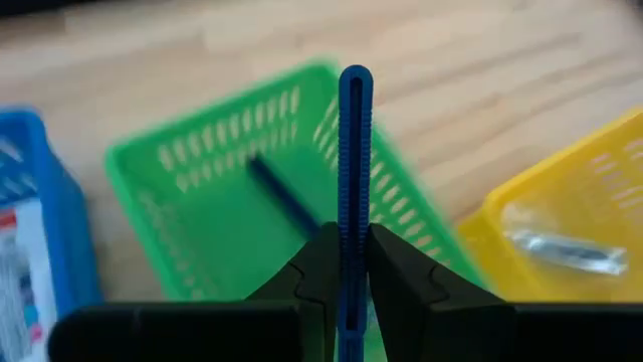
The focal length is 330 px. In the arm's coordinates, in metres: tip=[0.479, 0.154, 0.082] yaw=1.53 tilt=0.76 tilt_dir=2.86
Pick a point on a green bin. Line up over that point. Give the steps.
Green bin: at (236, 206)
Spot straight below the gripper: (354, 240)
Gap right in the image ≈ -0.044 m
Gap up in the image ≈ 0.035 m
Image right, in the arm's axes = (cos(yaw), sin(yaw)) = (cos(1.53), sin(1.53)) = (0.041, 0.999)
Image up, in the arm's axes = (-sin(yaw), cos(yaw)) = (-0.999, 0.041)
Move = gap right · image right + gap up · image up = -0.044 · (0.041, 0.999) + 0.035 · (-0.999, 0.041) = (-0.037, -0.043) m
Goal = tip + move = (0.479, 0.154) + (-0.037, -0.043) = (0.442, 0.111) m
Distance to move = √((-0.037)² + (-0.043)²) = 0.057 m
Lined up before the move (within 0.02 m)? 0.057 ≥ 0.02, so no
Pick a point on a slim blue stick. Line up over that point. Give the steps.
Slim blue stick: at (355, 151)
Spot straight below the gripper: (354, 240)
Gap right in the image ≈ -0.006 m
Gap up in the image ≈ 0.023 m
Image right, in the arm's axes = (cos(yaw), sin(yaw)) = (cos(1.53), sin(1.53)) = (0.041, 0.999)
Image up, in the arm's axes = (-sin(yaw), cos(yaw)) = (-0.999, 0.041)
Move = gap right · image right + gap up · image up = -0.006 · (0.041, 0.999) + 0.023 · (-0.999, 0.041) = (-0.023, -0.005) m
Goal = tip + move = (0.479, 0.154) + (-0.023, -0.005) = (0.456, 0.149) m
Distance to move = √((-0.023)² + (-0.005)²) = 0.024 m
Lined up before the move (within 0.02 m)? 0.024 ≥ 0.02, so no
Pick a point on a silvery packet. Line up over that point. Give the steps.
Silvery packet: at (563, 251)
Spot straight below the gripper: (354, 240)
Gap right in the image ≈ 0.164 m
Gap up in the image ≈ 0.015 m (as if seen from straight overhead; perspective puts the point's pixel below the landing spot)
Image right, in the arm's axes = (cos(yaw), sin(yaw)) = (cos(1.53), sin(1.53)) = (0.041, 0.999)
Image up, in the arm's axes = (-sin(yaw), cos(yaw)) = (-0.999, 0.041)
Move = gap right · image right + gap up · image up = 0.164 · (0.041, 0.999) + 0.015 · (-0.999, 0.041) = (-0.008, 0.164) m
Goal = tip + move = (0.479, 0.154) + (-0.008, 0.164) = (0.471, 0.318) m
Distance to move = √((-0.008)² + 0.164²) = 0.164 m
Lined up before the move (within 0.02 m)? 0.164 ≥ 0.02, so no
